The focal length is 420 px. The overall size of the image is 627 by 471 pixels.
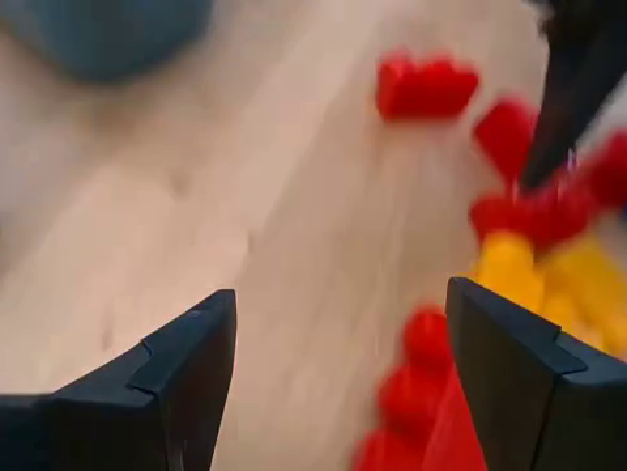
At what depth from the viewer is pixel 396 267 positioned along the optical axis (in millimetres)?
245

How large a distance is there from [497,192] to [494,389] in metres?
0.236

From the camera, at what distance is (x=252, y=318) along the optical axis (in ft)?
0.687

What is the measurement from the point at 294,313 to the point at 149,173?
11.3cm

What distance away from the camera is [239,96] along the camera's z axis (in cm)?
27.8

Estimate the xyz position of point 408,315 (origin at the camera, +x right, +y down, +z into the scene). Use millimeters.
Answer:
(51, 43, 232)

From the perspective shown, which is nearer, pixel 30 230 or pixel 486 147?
pixel 30 230

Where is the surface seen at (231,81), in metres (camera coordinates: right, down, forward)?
(-0.056, -0.104, 0.283)

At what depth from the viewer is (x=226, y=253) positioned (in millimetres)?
223

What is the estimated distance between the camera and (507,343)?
77 millimetres

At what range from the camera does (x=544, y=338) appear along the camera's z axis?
0.245 feet

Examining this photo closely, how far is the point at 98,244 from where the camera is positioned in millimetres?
207

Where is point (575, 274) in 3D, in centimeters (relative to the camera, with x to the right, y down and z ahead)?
(14.1, 2.1, 23.7)

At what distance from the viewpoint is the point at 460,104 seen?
0.306 meters

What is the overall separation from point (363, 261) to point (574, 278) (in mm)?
112

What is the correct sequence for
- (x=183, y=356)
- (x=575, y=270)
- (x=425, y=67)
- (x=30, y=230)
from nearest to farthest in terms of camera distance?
1. (x=183, y=356)
2. (x=30, y=230)
3. (x=575, y=270)
4. (x=425, y=67)

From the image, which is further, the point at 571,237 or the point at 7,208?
the point at 571,237

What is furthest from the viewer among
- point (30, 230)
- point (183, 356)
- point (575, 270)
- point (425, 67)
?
point (425, 67)

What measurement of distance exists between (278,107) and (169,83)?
7.3 cm

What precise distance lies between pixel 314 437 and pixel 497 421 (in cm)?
12.8

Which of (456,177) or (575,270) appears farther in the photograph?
(456,177)

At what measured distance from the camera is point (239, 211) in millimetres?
237

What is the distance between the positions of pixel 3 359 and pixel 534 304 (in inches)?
9.89
